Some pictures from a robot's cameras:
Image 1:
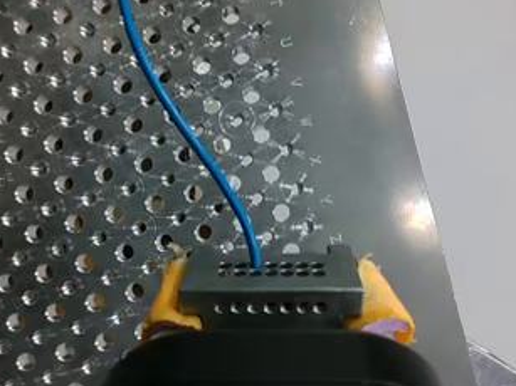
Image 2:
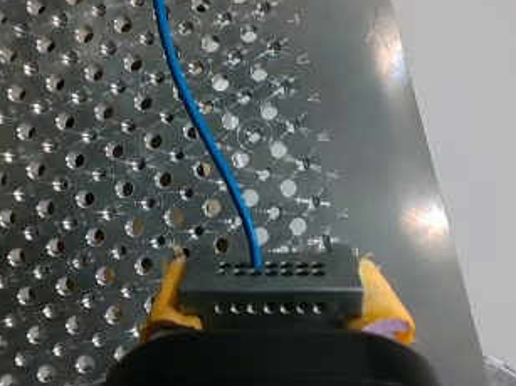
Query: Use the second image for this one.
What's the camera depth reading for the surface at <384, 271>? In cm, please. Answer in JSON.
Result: {"value_cm": 25.0}
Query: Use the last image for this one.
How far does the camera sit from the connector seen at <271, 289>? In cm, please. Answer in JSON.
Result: {"value_cm": 10.7}
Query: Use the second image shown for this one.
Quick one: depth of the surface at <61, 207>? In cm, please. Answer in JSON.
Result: {"value_cm": 25.5}
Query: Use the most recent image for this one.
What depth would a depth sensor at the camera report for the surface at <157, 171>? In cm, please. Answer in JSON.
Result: {"value_cm": 25.5}
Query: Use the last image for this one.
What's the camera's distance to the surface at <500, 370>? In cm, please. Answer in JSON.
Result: {"value_cm": 26.0}
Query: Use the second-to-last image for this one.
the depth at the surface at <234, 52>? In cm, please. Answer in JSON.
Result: {"value_cm": 25.2}
